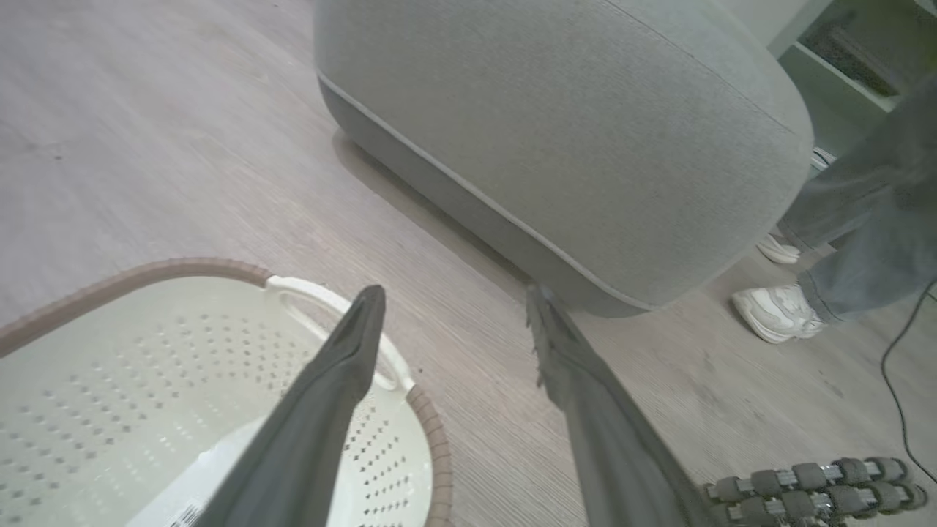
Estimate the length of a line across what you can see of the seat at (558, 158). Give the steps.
True size ~ 48.7 cm
Edges: (375, 158), (809, 158)
Size in pixels = 809 - 375 = 434 px
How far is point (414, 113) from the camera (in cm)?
42.4
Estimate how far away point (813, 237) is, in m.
0.866
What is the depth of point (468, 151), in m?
0.416
